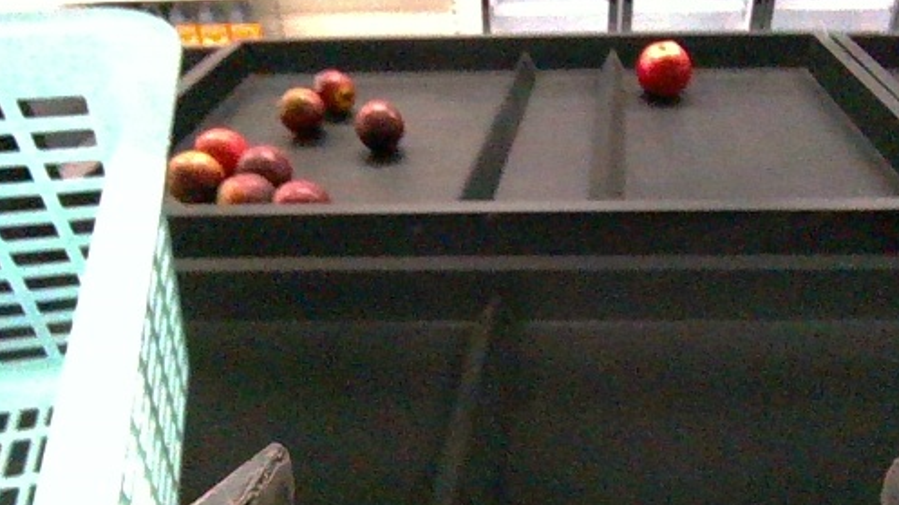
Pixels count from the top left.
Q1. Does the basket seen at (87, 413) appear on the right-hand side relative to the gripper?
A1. no

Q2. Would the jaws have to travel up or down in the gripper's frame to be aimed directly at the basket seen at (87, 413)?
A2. It's down.

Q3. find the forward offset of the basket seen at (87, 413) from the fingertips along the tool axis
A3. Estimated 2.9in.

